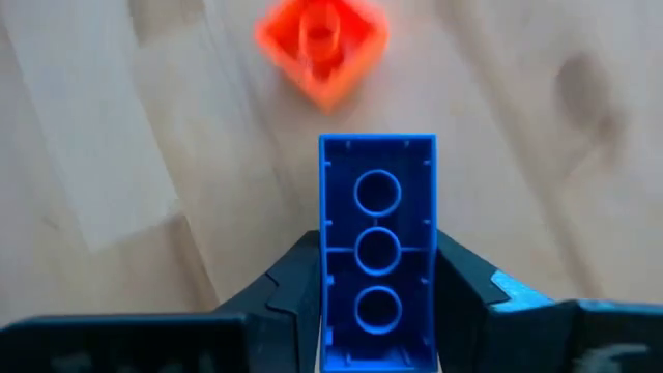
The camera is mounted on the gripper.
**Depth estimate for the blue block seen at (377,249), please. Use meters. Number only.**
0.089

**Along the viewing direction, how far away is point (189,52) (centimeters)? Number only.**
13.0

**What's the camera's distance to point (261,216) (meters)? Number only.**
0.125

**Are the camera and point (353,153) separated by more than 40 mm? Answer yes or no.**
yes

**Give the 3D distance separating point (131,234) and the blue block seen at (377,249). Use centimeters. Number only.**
10.0

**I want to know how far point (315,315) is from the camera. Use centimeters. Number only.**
8.4

